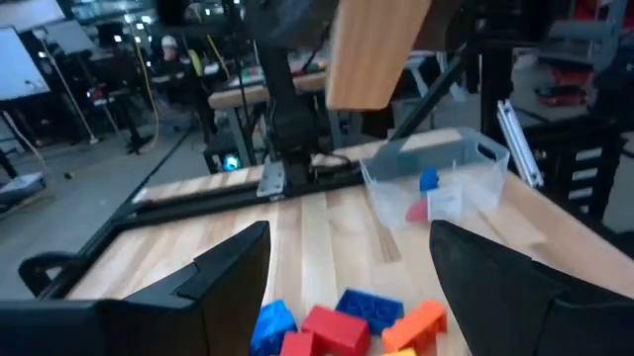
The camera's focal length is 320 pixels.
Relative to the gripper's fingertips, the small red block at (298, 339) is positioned 1.2 in to the left, 7.4 in down and 5.3 in forward.
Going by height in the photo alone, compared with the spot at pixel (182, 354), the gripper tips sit higher.
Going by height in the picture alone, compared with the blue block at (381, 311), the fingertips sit higher.
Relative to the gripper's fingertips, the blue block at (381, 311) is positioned 2.0 in to the right, 7.0 in down and 6.4 in forward.
